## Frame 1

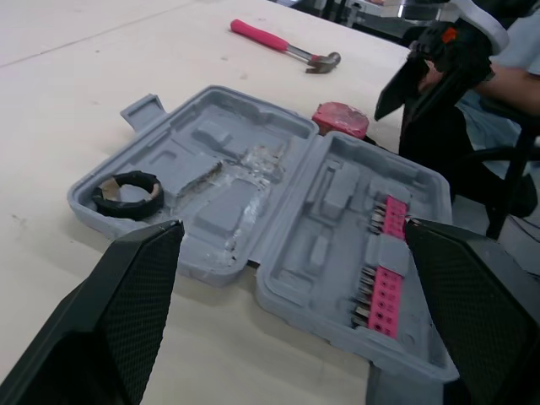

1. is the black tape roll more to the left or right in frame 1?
left
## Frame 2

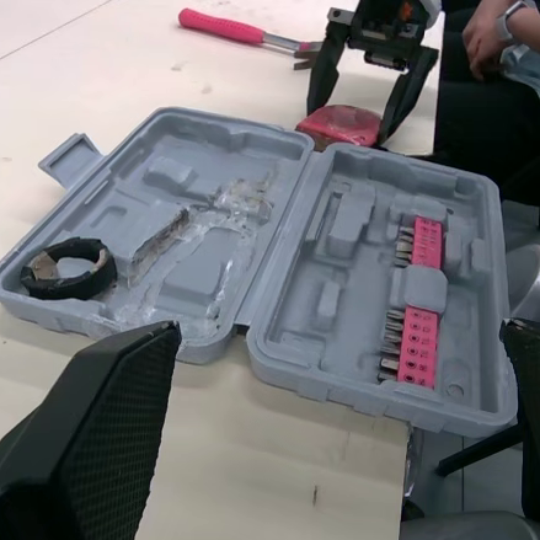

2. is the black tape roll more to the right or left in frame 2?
left
